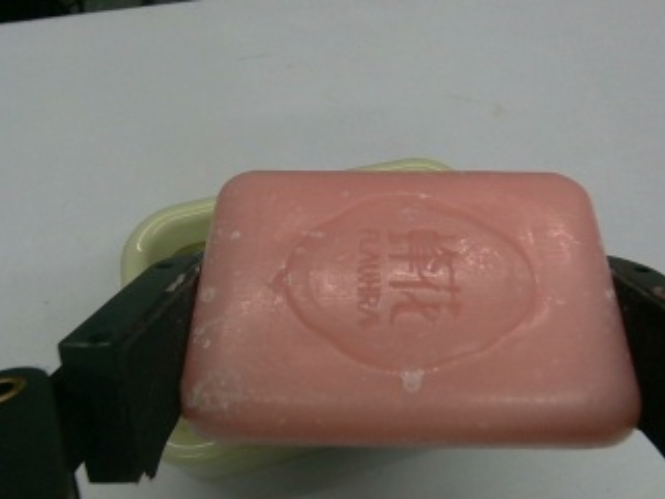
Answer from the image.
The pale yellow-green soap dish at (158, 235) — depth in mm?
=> 154mm
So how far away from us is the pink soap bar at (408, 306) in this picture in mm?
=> 76mm
